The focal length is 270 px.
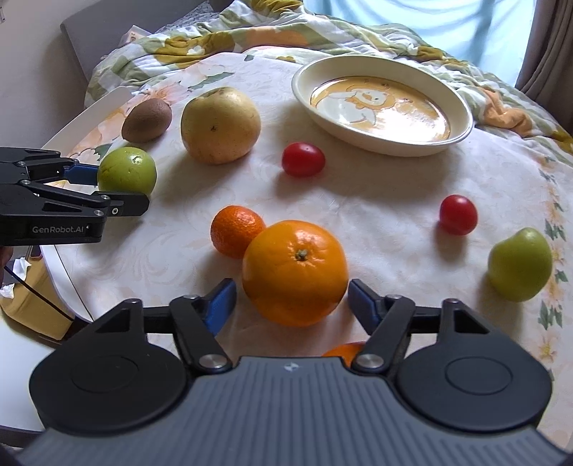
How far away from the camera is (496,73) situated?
35.47 inches

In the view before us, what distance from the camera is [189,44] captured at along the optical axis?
82.1cm

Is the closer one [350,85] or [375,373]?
[375,373]

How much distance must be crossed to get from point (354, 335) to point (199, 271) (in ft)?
0.350

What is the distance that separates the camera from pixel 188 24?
967 mm

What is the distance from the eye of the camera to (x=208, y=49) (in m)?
0.833

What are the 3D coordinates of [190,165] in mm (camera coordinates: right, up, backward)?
(-91, 51, -229)

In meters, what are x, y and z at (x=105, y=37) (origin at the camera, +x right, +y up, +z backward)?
(-0.810, 0.808, -0.739)

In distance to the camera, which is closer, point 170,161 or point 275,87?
point 170,161

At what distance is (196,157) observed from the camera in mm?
212

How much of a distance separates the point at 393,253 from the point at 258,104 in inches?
8.65

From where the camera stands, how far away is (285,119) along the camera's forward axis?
26.1cm

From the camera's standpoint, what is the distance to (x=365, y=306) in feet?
0.340

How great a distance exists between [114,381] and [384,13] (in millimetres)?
1618

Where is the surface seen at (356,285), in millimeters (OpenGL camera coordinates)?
(31, -30, -120)

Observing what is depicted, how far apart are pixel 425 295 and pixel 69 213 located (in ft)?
0.725

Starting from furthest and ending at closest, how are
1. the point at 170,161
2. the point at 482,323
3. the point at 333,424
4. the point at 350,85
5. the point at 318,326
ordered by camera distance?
the point at 350,85
the point at 170,161
the point at 318,326
the point at 482,323
the point at 333,424

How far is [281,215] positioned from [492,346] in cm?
15.9

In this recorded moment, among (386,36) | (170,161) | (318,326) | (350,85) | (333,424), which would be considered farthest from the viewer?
(386,36)

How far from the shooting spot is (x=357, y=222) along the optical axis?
0.186 meters

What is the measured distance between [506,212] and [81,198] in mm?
329

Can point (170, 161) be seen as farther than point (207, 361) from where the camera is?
Yes

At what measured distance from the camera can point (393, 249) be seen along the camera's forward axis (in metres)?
0.173
